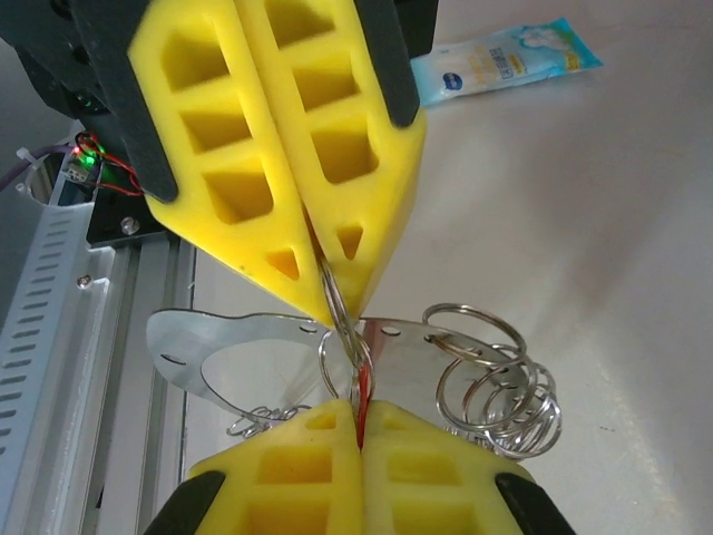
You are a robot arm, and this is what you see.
[request] How far does the arm still need to advance before the fingertips are even with the blue-and-white packet at (x=502, y=60)?
[reply] 367 millimetres
[request] how far to strafe and how far to raise or lower to aim at the blue-and-white packet at (x=502, y=60)
[reply] 129 millimetres right, 63 millimetres up
